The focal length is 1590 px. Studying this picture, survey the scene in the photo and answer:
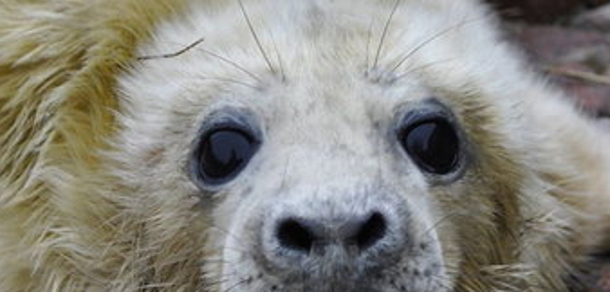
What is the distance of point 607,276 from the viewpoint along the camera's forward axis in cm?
359

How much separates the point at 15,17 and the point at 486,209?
1142 mm

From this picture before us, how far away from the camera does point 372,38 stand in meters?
3.22

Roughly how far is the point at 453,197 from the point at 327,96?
1.03 feet

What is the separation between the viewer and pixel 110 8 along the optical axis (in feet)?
11.2

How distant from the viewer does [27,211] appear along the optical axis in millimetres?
3348

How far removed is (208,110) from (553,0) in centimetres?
232

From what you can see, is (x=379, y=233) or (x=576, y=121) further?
(x=576, y=121)

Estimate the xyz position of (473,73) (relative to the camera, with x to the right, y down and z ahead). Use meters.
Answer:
(0.35, -0.15, 3.33)

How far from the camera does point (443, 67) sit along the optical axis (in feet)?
10.6

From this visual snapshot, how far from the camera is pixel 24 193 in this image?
132 inches

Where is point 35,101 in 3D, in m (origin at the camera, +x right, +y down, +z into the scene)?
(-0.58, -0.10, 3.41)

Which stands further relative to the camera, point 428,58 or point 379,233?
point 428,58

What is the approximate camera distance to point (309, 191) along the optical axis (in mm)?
2660

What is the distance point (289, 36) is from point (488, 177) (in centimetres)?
48

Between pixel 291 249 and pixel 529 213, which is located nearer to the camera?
pixel 291 249

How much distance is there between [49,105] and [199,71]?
15.2 inches

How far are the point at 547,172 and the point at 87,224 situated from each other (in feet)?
3.32

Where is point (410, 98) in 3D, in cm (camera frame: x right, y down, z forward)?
(20, -9, 301)

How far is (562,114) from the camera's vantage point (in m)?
3.84

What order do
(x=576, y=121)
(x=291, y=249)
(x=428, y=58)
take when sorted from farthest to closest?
(x=576, y=121), (x=428, y=58), (x=291, y=249)

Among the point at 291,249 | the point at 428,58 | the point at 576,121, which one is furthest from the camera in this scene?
the point at 576,121

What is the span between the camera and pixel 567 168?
361 cm
